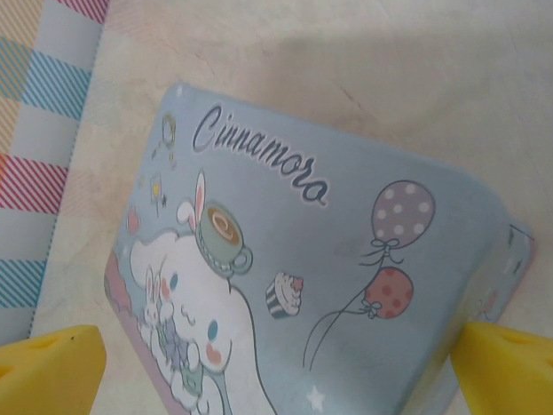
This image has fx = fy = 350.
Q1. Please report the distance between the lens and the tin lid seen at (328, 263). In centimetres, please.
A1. About 9.9 centimetres.

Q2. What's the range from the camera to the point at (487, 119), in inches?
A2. About 5.8 inches.

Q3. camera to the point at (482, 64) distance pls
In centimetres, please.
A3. About 15.2 centimetres.

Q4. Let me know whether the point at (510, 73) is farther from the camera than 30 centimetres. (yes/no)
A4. No.

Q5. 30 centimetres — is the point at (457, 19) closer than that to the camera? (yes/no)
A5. Yes.

